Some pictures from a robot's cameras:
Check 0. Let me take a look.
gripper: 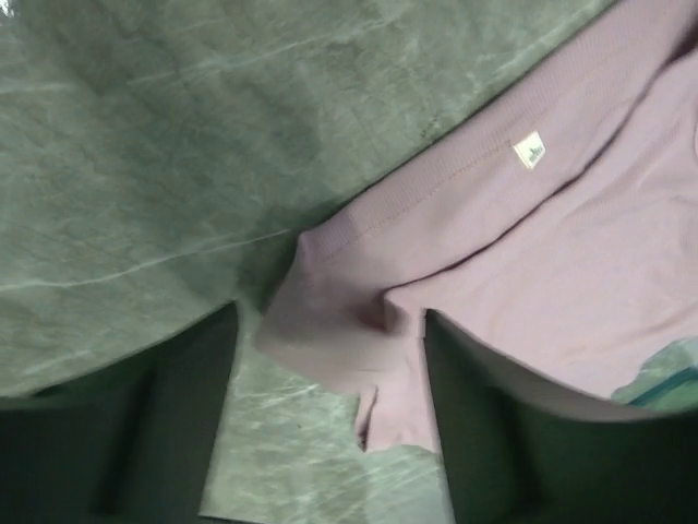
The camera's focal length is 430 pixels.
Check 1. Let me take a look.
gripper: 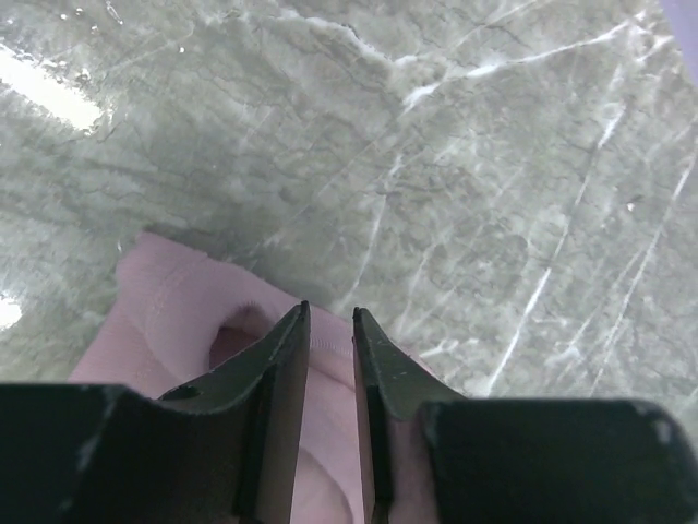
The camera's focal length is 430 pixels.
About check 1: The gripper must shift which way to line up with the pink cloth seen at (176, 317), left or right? Left.
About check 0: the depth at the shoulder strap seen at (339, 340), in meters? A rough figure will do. 0.24 metres.
